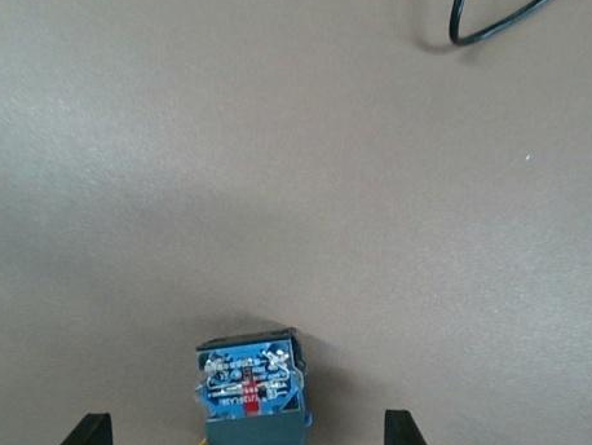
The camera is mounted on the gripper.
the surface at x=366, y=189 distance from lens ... 19.3 cm
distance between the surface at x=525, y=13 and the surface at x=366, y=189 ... 9.0 cm
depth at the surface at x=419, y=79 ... 19.4 cm
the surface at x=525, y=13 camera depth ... 19.3 cm
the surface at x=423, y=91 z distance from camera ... 19.4 cm
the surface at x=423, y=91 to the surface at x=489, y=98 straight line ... 2.5 cm
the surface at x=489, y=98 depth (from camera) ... 19.3 cm
